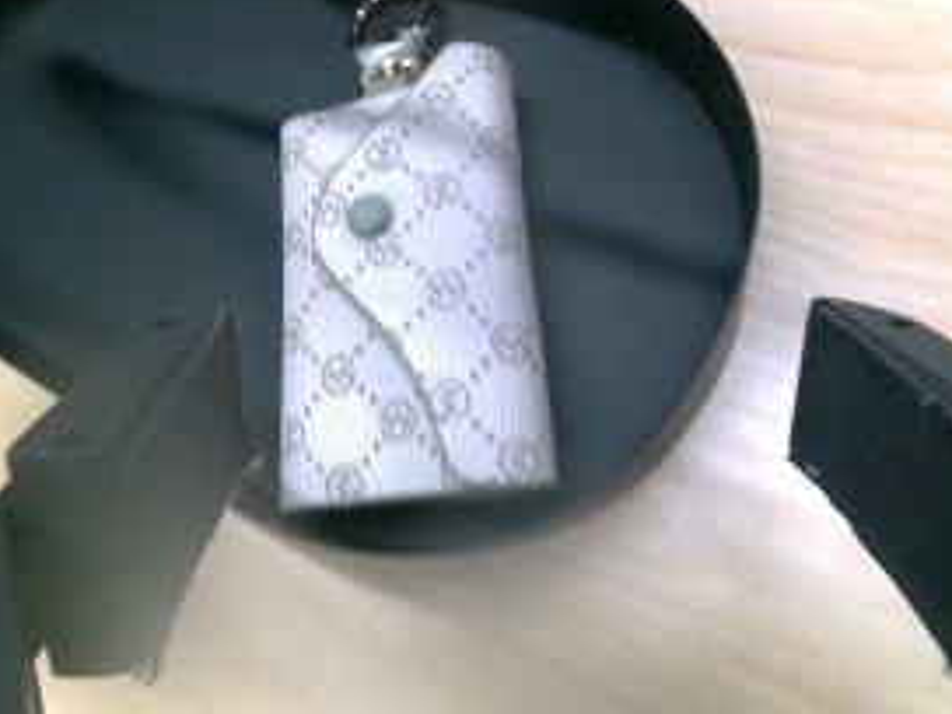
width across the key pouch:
6.0 centimetres
